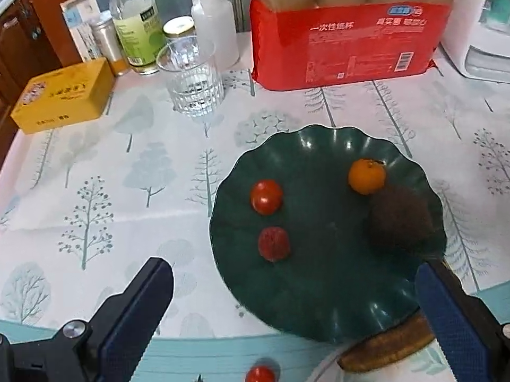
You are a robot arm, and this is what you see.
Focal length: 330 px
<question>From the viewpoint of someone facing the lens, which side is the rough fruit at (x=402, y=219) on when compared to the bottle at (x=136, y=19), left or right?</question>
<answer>Left</answer>
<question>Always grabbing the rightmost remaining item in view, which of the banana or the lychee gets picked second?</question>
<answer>The lychee</answer>
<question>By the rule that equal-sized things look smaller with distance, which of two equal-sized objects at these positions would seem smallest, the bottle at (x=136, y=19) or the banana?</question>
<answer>The bottle</answer>
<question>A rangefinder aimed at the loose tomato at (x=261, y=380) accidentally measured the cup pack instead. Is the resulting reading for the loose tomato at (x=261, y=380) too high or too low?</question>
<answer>Too high</answer>
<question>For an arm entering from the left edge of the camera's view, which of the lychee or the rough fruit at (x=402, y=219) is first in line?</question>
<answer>The lychee</answer>
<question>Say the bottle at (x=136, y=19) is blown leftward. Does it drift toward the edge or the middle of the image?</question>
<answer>The edge</answer>
